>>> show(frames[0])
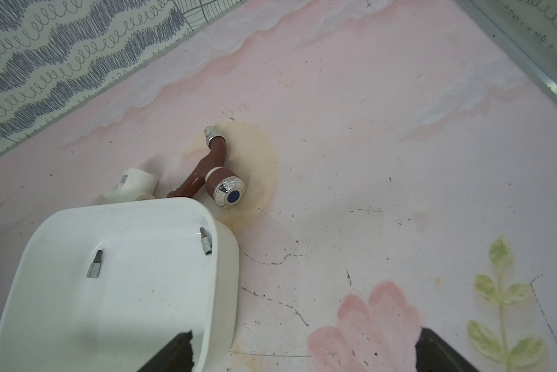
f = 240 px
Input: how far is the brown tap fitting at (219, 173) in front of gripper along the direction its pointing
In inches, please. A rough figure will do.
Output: Close to 7in.
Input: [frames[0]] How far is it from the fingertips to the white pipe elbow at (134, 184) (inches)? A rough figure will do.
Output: roughly 12in
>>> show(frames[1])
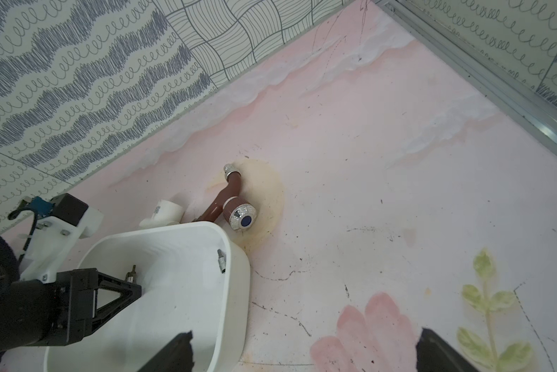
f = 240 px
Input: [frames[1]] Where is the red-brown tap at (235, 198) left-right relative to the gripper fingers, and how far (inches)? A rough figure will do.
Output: My estimate is 4in to the left.
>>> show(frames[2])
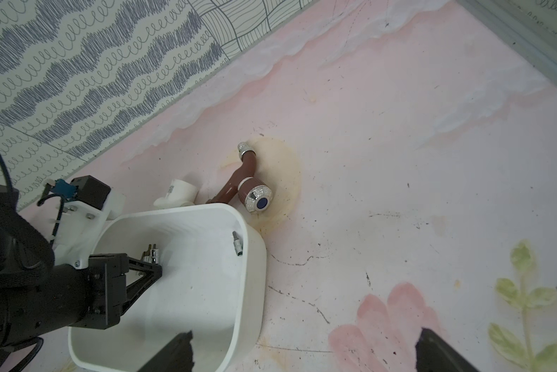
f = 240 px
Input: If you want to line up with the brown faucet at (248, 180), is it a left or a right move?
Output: Left!
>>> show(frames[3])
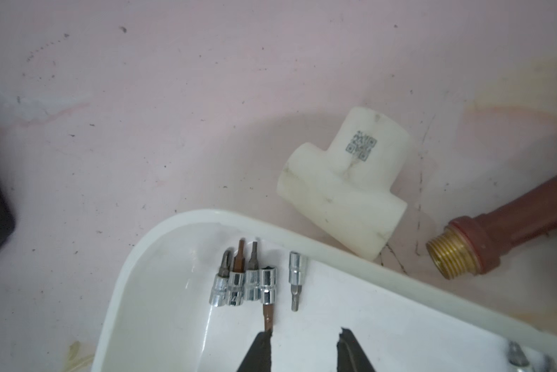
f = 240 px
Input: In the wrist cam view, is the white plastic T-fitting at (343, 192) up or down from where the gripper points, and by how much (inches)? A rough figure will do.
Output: Jog 2in up.
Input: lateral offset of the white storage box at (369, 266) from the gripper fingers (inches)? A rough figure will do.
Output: 1in to the right, more or less.
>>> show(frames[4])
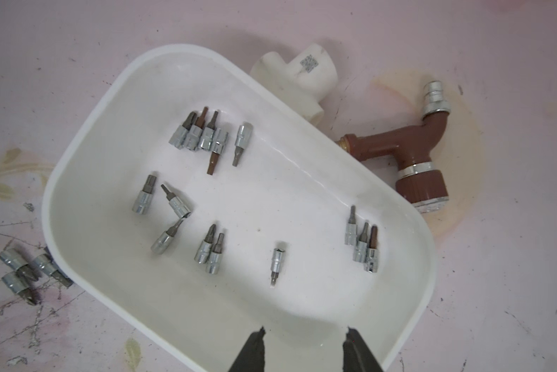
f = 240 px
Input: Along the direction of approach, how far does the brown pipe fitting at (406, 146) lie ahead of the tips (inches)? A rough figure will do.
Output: The brown pipe fitting at (406, 146) is 5in ahead.
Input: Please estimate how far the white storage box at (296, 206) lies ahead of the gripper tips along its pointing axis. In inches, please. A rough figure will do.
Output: Around 5in to go.
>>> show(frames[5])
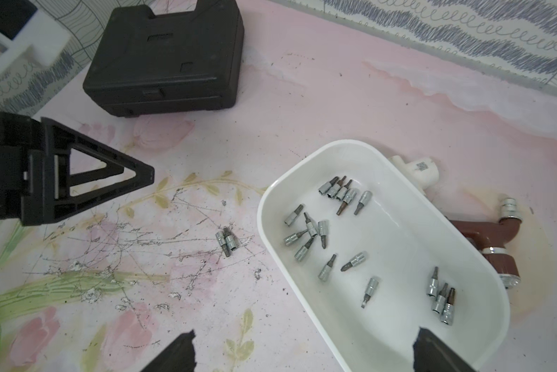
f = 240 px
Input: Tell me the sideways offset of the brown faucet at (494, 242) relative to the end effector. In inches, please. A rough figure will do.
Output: Approximately 9in to the right.
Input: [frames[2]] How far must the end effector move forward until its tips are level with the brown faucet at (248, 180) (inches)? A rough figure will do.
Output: The brown faucet at (248, 180) is 9in ahead.
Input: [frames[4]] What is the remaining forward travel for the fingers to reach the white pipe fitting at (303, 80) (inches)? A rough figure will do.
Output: The white pipe fitting at (303, 80): 6in.
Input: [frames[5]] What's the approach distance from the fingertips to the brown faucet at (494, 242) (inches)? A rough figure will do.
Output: 6in forward.
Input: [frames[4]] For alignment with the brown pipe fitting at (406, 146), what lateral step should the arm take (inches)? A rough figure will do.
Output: 3in to the right, roughly.
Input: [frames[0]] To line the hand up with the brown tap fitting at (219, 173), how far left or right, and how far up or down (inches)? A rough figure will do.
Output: Move 4in to the left and 0in up to align with the brown tap fitting at (219, 173).
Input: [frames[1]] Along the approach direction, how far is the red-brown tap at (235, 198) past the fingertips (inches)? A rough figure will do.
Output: That'd be 9in.
